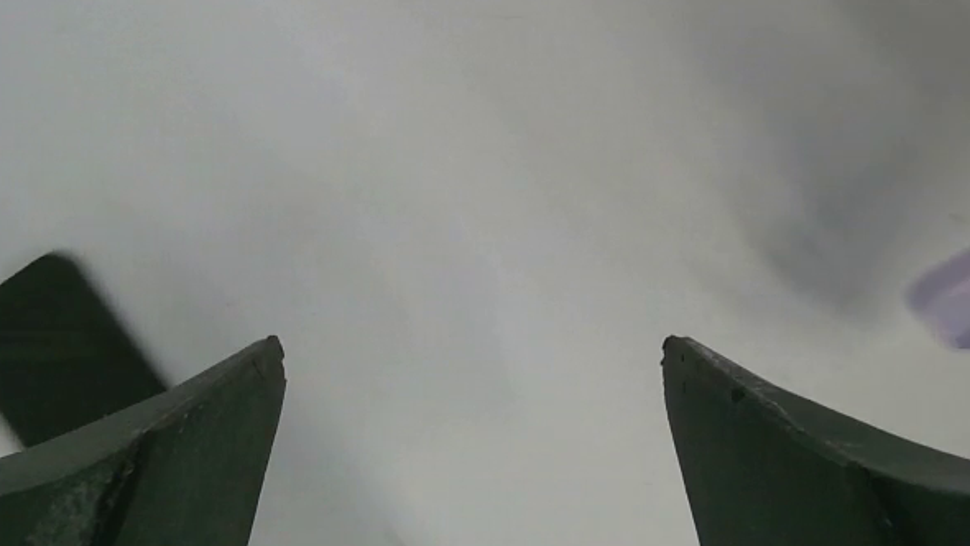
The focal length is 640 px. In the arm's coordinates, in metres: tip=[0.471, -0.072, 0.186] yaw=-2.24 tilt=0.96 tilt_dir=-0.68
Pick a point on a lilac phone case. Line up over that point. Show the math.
Lilac phone case: at (956, 296)
Where the gripper would land: (471, 335)
Gap right in the image ≈ 0.191 m
Gap up in the image ≈ 0.015 m
Image right, in the arm's axes = (cos(yaw), sin(yaw)) = (cos(-2.24), sin(-2.24)) = (-0.620, -0.784)
Image up, in the arm's axes = (-sin(yaw), cos(yaw)) = (0.784, -0.620)
Move = gap right × image right + gap up × image up = 0.191 × (-0.620, -0.784) + 0.015 × (0.784, -0.620) = (-0.107, -0.159) m
Target = tip + move = (0.471, -0.072) + (-0.107, -0.159) = (0.364, -0.231) m
Length of the move = √((-0.107)² + (-0.159)²) = 0.192 m
Lined up before the move (within 0.02 m)? 0.192 ≥ 0.02, so no
